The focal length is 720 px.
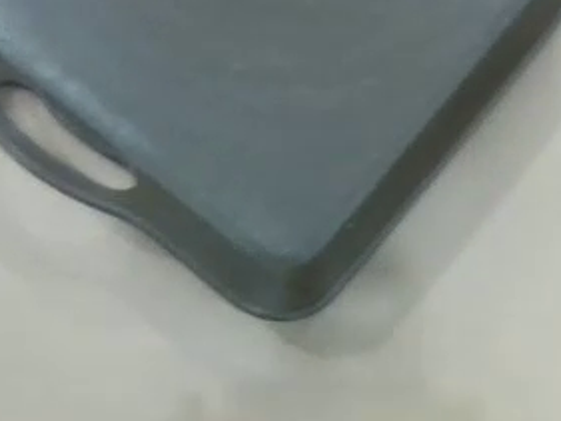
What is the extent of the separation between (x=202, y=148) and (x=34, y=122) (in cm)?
8.5

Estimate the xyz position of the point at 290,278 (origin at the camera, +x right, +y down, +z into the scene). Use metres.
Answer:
(0.004, 0.030, 0.318)

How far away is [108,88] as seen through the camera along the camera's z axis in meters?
0.341

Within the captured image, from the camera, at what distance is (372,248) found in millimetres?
298

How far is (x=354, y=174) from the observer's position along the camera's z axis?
1.078ft

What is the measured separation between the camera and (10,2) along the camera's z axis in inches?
13.85

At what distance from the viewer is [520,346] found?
1.041ft

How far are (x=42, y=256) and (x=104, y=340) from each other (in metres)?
0.051

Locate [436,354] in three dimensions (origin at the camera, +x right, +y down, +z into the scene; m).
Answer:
(0.071, 0.064, 0.318)

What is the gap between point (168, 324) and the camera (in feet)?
1.069

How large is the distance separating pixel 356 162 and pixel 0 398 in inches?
7.98

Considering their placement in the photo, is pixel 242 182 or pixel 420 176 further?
pixel 242 182

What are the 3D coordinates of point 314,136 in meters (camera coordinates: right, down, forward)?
(0.016, -0.034, 0.332)

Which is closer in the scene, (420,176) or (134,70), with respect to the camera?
(420,176)

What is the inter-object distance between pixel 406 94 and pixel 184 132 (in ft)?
0.341

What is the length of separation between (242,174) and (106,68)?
0.086 m

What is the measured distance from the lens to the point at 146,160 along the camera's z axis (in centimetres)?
33.4

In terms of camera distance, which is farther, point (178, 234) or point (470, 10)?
point (470, 10)

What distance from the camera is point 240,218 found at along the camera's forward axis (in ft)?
1.077

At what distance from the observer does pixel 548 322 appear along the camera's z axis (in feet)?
1.045

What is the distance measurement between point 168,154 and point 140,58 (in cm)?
5.1
